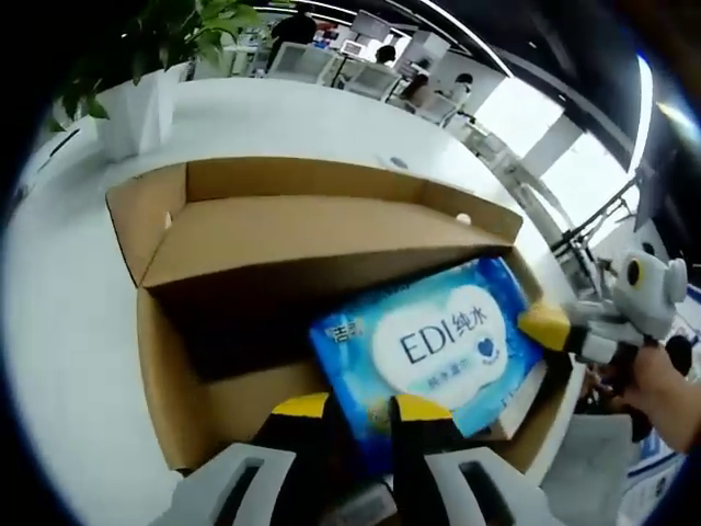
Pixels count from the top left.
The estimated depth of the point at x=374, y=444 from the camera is ten centimetres.
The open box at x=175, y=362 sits seven centimetres from the camera.
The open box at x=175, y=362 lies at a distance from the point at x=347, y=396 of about nine centimetres.
